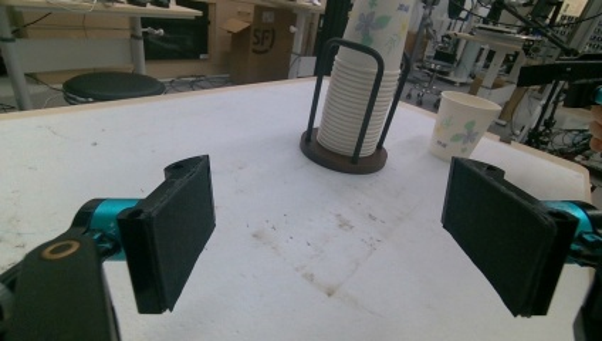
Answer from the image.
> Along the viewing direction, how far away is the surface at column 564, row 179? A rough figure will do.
About 44 centimetres
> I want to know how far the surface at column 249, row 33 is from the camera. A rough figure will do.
About 254 centimetres
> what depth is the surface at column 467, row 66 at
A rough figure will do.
About 379 centimetres
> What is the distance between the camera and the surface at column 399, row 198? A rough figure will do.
About 32 centimetres
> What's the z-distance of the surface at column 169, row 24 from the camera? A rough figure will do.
About 255 centimetres
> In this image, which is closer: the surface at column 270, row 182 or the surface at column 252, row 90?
The surface at column 270, row 182
